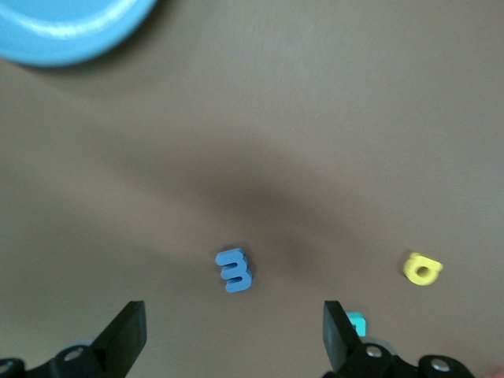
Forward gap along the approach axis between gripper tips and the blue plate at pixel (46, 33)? 2.3 inches ahead.
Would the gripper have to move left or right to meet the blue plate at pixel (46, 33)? Left, judging by the image.
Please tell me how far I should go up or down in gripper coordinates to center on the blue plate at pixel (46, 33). Go 6.6 inches up.
